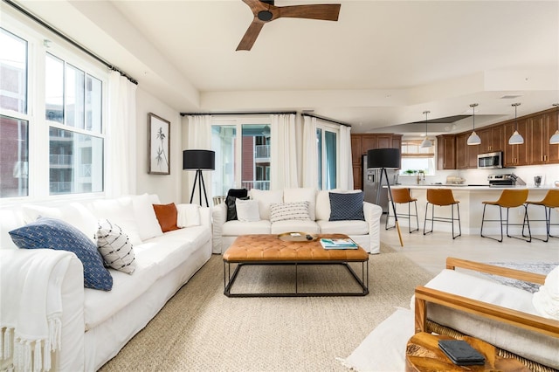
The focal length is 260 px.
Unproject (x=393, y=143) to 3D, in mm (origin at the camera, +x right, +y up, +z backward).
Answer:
(3276, 1218, -7535)

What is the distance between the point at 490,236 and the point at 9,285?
6.29m

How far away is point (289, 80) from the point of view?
14.7 feet

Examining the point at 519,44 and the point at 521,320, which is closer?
the point at 521,320

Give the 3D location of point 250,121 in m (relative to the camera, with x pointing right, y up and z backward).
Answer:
(-0.61, 1.33, -5.44)

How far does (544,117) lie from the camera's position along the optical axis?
5.29 metres

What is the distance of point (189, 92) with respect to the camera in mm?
4426

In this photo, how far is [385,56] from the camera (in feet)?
11.8

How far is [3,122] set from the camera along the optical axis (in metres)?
2.08

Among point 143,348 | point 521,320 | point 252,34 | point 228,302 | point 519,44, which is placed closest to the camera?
point 521,320

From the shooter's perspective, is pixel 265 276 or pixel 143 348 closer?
pixel 143 348

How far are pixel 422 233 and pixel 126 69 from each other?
5.55 m

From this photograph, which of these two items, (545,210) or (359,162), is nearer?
(545,210)

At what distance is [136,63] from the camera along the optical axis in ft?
10.1

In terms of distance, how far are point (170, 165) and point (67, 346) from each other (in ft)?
13.2

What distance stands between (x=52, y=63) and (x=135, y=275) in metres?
2.32

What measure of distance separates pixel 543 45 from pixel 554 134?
2507 millimetres

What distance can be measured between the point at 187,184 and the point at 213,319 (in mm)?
3915

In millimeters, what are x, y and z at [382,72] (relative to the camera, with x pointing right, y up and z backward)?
(1632, 1798, -4168)

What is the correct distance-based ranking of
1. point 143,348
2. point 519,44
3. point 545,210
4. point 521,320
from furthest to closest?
point 545,210
point 519,44
point 143,348
point 521,320

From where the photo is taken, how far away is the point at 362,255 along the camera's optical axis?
223 centimetres

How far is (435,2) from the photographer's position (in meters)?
2.52

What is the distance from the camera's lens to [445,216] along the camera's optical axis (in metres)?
5.30
